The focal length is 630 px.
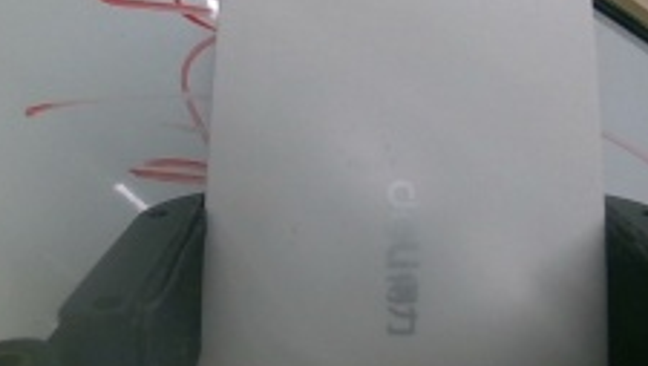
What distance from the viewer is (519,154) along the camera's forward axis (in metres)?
0.09

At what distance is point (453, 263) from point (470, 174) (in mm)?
13

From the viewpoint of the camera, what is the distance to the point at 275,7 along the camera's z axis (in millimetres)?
96

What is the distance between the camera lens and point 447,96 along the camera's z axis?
0.298ft

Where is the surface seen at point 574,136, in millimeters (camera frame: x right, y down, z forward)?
(36, -7, 90)

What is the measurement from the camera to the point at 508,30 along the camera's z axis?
0.09 m

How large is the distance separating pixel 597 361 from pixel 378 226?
36mm

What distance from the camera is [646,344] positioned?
80 millimetres

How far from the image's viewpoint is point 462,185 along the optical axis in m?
0.09

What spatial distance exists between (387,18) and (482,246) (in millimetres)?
36

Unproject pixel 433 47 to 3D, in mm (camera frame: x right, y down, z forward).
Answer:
(16, -20, 92)

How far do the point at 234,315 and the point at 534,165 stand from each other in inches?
1.88

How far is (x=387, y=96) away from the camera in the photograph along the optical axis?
0.09 m

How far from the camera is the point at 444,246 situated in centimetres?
8.7

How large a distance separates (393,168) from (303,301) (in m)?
0.02

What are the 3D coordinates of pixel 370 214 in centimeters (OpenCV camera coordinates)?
(0.7, 0.5, 8.8)

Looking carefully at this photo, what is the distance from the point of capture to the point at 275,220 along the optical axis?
90 millimetres

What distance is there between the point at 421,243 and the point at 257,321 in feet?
0.08
